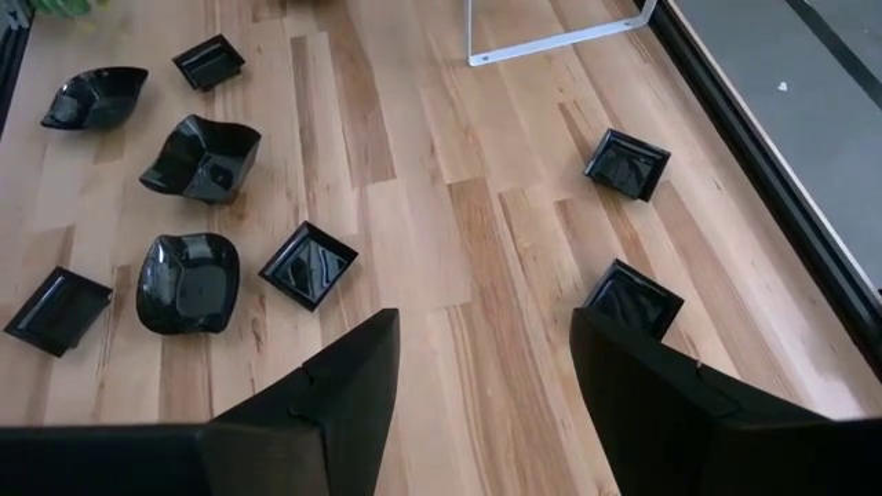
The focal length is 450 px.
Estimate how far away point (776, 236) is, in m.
0.388
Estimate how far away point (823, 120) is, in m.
1.507
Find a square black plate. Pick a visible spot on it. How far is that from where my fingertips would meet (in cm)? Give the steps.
Where the fingertips would meet: pixel (492, 324), depth: about 10.9 cm
Square black plate: pixel (305, 269), depth: about 38.0 cm
Forward = object depth - fingertip depth = 38.0 - 10.9 = 27.1 cm
Right of the fingertips: about -13.3 cm
Down from the fingertips: about 0.0 cm
Distance = sqrt(forward^2 + right^2 + down^2) = sqrt(27.1^2 + (-13.3)^2 + 0.0^2) = 30.2 cm
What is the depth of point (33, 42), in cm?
53.9
